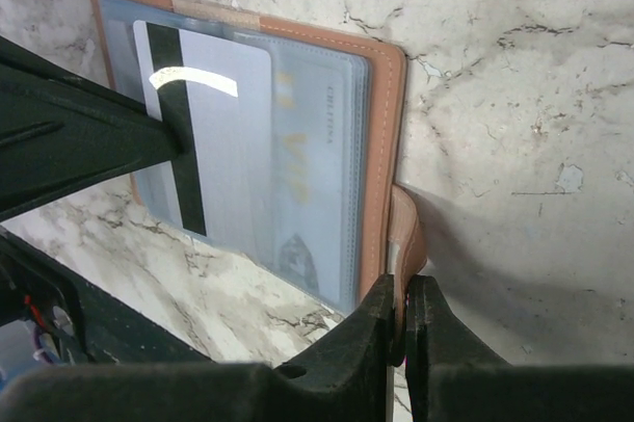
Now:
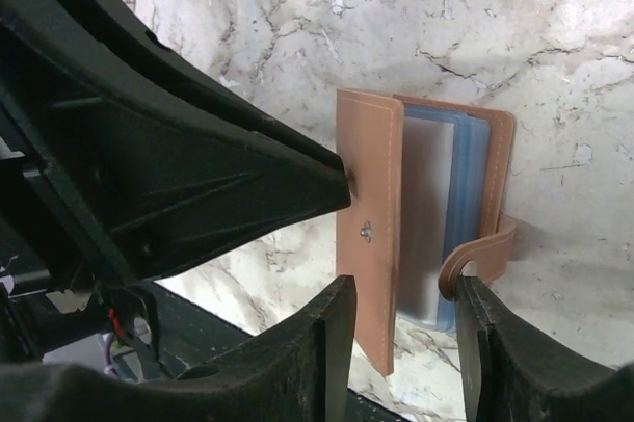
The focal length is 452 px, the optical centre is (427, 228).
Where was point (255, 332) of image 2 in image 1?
[184, 336]
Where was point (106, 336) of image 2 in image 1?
[28, 323]
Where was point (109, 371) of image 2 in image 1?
[39, 355]
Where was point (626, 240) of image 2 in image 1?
[621, 295]
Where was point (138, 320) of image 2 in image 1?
[58, 310]
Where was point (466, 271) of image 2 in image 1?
moved
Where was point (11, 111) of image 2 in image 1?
out of view
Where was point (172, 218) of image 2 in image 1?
moved
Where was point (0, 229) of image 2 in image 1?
moved
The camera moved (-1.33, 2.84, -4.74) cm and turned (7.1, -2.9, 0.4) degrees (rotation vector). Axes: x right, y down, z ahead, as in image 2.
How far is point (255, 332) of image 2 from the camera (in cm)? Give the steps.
Same point in image 1: (184, 336)
Lens distortion: small
Without the rotation = (184, 336) rotated by (-7.1, 2.9, -0.4) degrees = (205, 395)
Parallax in y = 395 - 332 = 63 px
Pixels from centre = 395 - 228 = 167 px
Depth = (focal length * move down - pixels from centre * move ahead) / parallax = (452 * 2.84 - 167 * (-4.74)) / 63 = (1283.68 - (-791.58)) / 63 = 2075.26 / 63 = 32.9 cm
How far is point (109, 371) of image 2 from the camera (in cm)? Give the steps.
Same point in image 1: (39, 355)
Lens distortion: small
Without the rotation = (39, 355) rotated by (-7.1, 2.9, -0.4) degrees = (63, 414)
Parallax in x = 63 - 109 = -46 px
Pixels from centre = 63 - 427 = -364 px
Depth = (focal length * move right - pixels from centre * move ahead) / parallax = (452 * (-1.33) - (-364) * (-4.74)) / (-46) = (-601.16 - 1725.36) / (-46) = -2326.52 / (-46) = 50.6 cm
